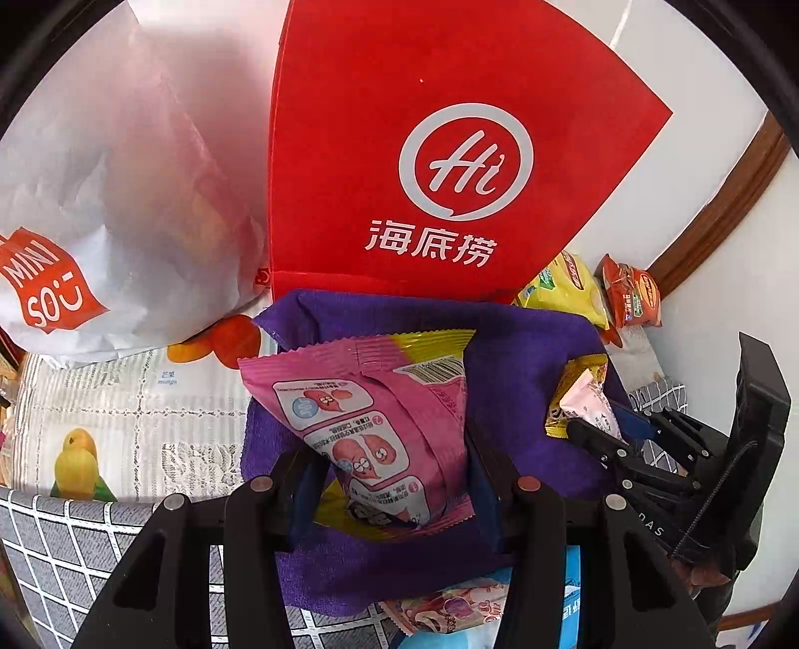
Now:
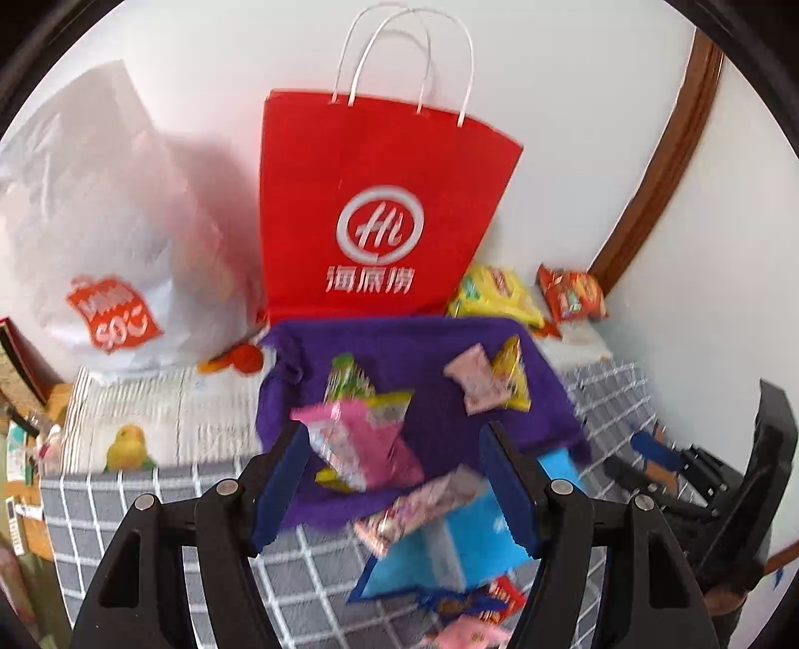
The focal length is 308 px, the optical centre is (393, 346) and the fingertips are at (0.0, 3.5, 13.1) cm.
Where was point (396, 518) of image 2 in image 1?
[443, 613]
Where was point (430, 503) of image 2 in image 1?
[488, 606]
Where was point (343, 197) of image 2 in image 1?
[420, 107]
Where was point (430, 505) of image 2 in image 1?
[488, 609]
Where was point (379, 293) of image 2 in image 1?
[441, 265]
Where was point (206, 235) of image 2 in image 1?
[184, 157]
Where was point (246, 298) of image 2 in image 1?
[240, 252]
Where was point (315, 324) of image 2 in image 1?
[341, 299]
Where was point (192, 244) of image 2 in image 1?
[154, 169]
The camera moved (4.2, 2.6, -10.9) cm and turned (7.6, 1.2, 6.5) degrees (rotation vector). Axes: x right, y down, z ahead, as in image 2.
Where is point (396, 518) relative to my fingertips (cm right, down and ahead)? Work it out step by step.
Same point in image 1: (443, 613)
Lens distortion: too large to triangulate
Depth by eye ~ 21.2 cm
Right of the camera ~ 0.2 cm
Down from the camera ~ 13.3 cm
From the fingertips = (right, down, depth) - fingertips = (0.2, 13.3, 21.2) - (0.0, 3.5, 13.1) = (0.2, 9.8, 8.1) cm
Between the fingers? no
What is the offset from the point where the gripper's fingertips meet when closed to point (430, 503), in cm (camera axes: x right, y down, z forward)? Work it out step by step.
Same point in image 1: (488, 606)
Lens distortion: too large to triangulate
Depth by eye ~ 19.7 cm
Right of the camera ~ 2.6 cm
Down from the camera ~ 11.1 cm
From the fingertips = (right, down, depth) - fingertips = (2.6, 11.1, 19.7) - (0.0, 3.5, 13.1) = (2.6, 7.6, 6.6) cm
Between the fingers? no
